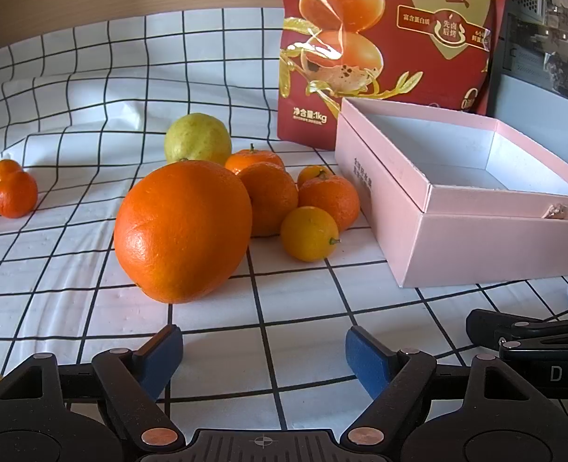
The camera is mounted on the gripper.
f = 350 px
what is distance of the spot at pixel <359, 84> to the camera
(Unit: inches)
12.9 inches
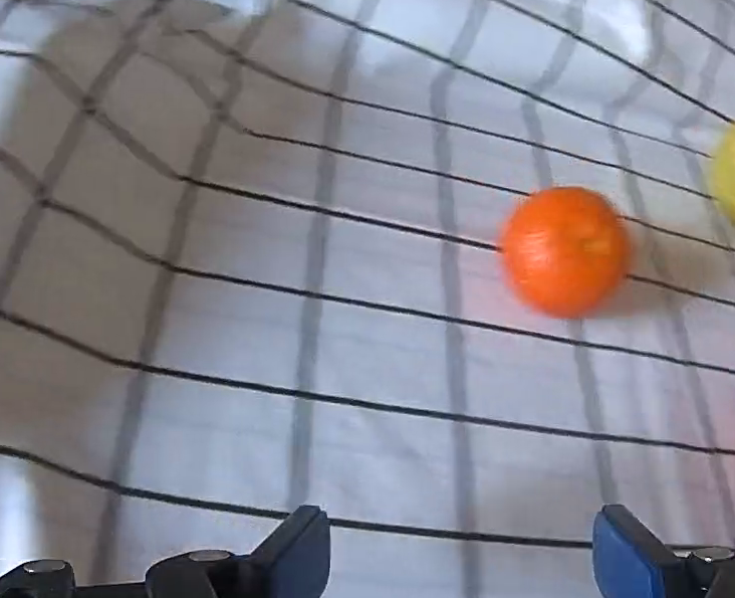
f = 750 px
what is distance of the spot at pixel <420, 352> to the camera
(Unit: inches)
9.2 inches
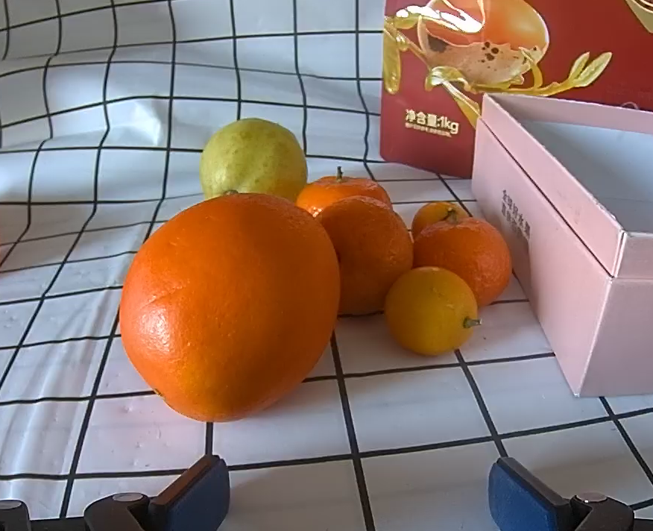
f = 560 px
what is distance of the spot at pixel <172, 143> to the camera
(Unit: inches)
13.9 inches
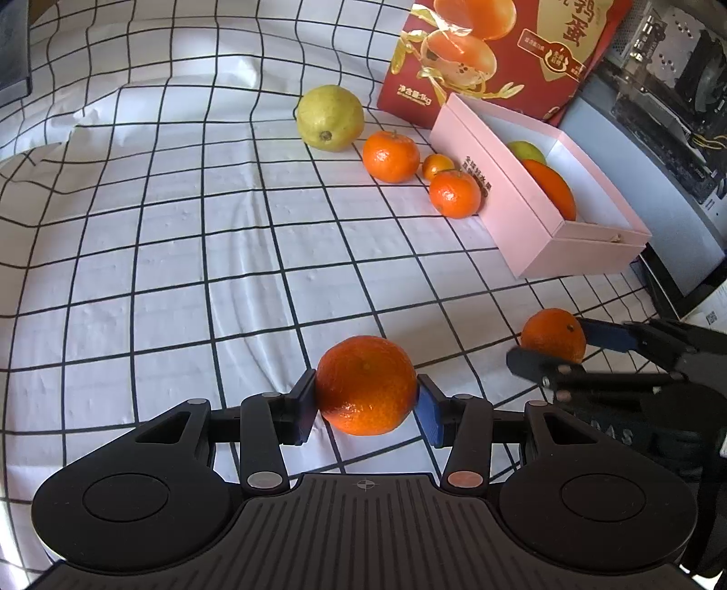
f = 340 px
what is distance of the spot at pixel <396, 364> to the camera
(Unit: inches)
5.1 inches
